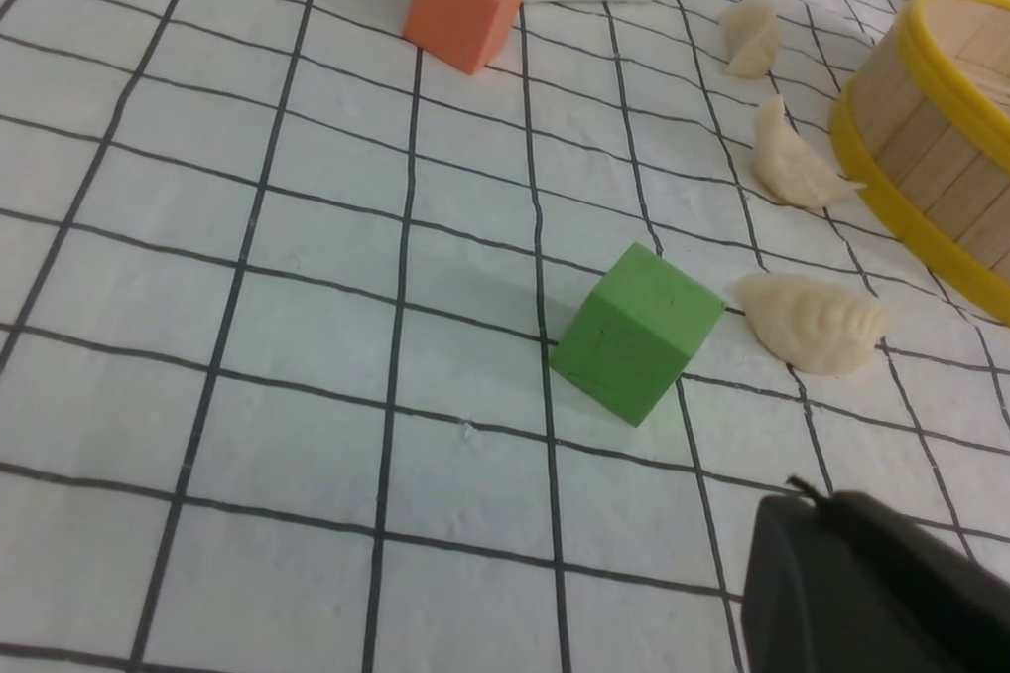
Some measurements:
The green cube at x=647, y=316 has a width of 34 millimetres.
The longest side of the white dumpling at x=820, y=323 is approximately 48 millimetres.
Measured from the camera, the white dumpling at x=820, y=323 is 319 millimetres away.
